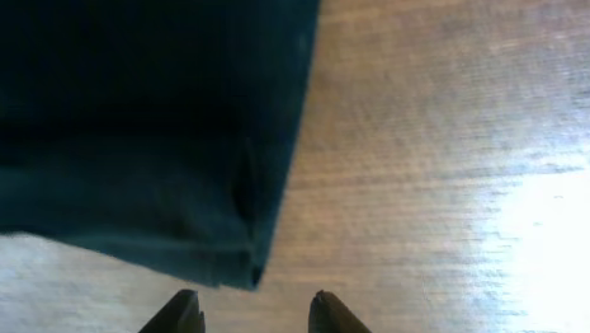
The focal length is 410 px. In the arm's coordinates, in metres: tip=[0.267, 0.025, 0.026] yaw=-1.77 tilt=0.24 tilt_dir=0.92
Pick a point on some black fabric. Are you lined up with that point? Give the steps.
Black fabric: pixel (83, 62)
Going straight down, the gripper lands at: (280, 235)
Gap right in the image ≈ -0.063 m
Gap up in the image ≈ 0.051 m
Image right, in the arm's axes = (cos(yaw), sin(yaw)) = (cos(-1.77), sin(-1.77)) = (-0.198, -0.980)
Image up, in the arm's axes = (-sin(yaw), cos(yaw)) = (0.980, -0.198)
Move = gap right × image right + gap up × image up = -0.063 × (-0.198, -0.980) + 0.051 × (0.980, -0.198) = (0.062, 0.052) m
New position = tip + move = (0.267, 0.025) + (0.062, 0.052) = (0.329, 0.077) m
Length of the move = √(0.062² + 0.052²) = 0.081 m
Lined up (within 0.02 m)? 0.081 ≥ 0.02, so no
